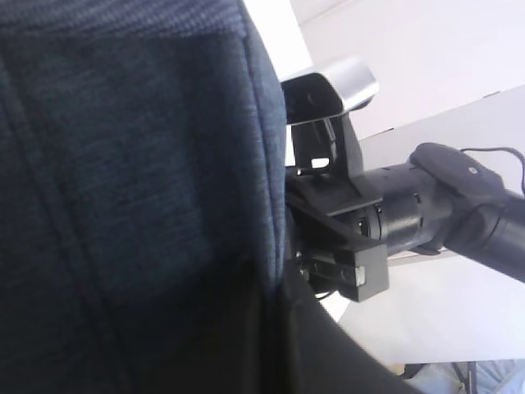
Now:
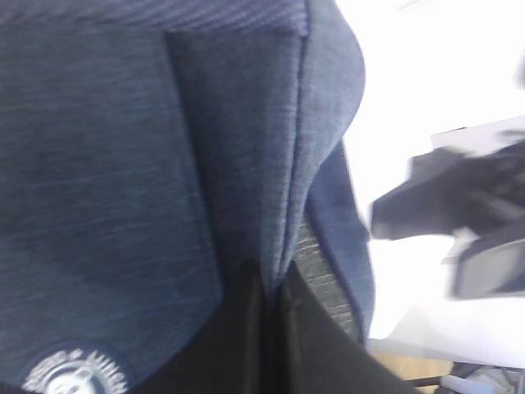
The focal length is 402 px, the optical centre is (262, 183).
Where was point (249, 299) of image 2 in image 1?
on the gripper
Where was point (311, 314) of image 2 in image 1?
on the gripper
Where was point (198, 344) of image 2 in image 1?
on the gripper
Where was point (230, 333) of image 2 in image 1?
on the gripper
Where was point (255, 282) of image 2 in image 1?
on the gripper
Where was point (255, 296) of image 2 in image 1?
on the gripper
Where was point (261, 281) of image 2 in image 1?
on the gripper
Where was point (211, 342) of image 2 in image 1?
on the gripper
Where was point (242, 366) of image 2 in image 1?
on the gripper
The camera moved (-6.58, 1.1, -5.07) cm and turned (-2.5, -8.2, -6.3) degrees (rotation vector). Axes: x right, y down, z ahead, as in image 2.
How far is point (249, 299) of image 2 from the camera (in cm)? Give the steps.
Match in image 1: it moves with the camera, so can't triangulate
Estimated depth ~ 9.2 cm
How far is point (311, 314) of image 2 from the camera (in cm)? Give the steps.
Match in image 1: it moves with the camera, so can't triangulate
Estimated depth ~ 8.6 cm
